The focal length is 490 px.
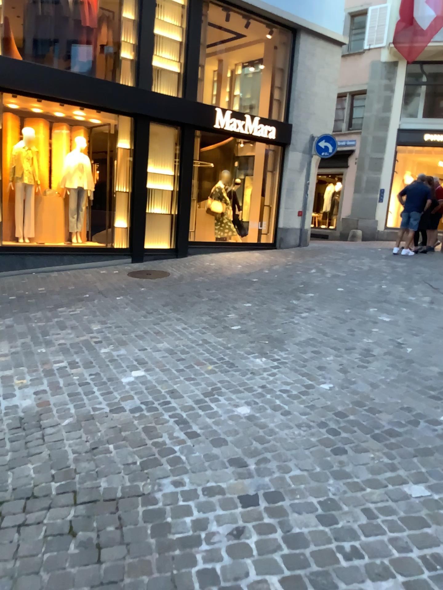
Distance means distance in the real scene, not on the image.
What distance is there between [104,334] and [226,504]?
9.85 feet

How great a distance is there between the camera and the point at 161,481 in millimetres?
2320

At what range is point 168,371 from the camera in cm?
381

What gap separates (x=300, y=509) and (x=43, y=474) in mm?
1252

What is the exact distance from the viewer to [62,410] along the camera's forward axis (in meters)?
3.15

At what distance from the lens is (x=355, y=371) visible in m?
3.72

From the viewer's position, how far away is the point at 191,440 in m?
2.71

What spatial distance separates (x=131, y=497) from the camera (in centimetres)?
220

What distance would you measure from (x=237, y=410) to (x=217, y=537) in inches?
45.8

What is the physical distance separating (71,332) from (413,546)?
3.87 metres

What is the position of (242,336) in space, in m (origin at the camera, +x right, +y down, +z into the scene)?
(0.21, 0.46, 4.66)

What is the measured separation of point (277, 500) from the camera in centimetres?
216

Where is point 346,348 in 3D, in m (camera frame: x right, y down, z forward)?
(1.10, 0.52, 4.29)

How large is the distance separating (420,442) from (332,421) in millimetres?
491

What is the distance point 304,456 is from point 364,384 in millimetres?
1107

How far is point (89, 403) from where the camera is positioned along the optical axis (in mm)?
3244

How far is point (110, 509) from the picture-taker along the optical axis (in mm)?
2117

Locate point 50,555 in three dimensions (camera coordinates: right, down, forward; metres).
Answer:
(-0.64, 1.01, 1.85)
